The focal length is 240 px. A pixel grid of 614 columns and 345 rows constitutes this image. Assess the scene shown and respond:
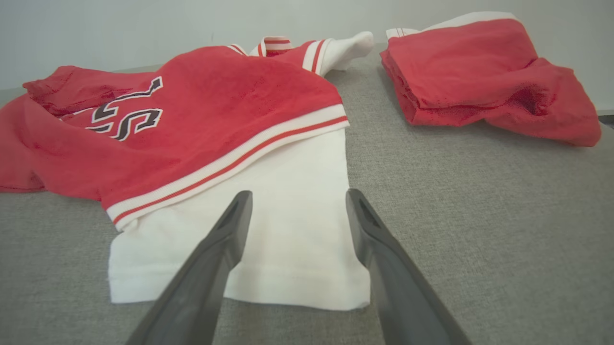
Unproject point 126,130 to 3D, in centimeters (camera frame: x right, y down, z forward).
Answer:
(-15.0, -5.0, 18.9)

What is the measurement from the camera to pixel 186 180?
6.22 inches

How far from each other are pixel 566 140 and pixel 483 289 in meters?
0.140

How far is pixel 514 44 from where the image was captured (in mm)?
209

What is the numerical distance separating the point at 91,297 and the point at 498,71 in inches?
12.98

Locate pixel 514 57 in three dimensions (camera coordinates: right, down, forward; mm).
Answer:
(194, -125, 208)

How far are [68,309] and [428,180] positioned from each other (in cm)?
22.5

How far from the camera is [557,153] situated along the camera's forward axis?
0.172m

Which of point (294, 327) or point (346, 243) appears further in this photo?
point (346, 243)

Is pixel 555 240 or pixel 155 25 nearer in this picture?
pixel 555 240

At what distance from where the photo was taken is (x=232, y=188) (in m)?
0.160

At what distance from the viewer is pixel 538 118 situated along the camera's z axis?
6.11 inches

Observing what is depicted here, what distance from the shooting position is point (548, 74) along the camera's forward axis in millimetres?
156

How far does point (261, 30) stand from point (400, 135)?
1.591 ft

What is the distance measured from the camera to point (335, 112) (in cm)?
17.4

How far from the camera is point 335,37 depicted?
534 mm

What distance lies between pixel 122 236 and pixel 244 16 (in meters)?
0.538

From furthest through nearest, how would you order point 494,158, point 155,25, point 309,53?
point 155,25, point 309,53, point 494,158

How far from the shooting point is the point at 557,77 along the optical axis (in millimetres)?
156

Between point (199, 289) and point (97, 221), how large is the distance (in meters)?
0.136

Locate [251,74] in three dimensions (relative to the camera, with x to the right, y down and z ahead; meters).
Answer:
(-0.045, -0.093, 0.183)

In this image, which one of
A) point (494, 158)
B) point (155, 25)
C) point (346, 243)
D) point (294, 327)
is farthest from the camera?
point (155, 25)

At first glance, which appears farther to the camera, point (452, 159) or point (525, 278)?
point (452, 159)
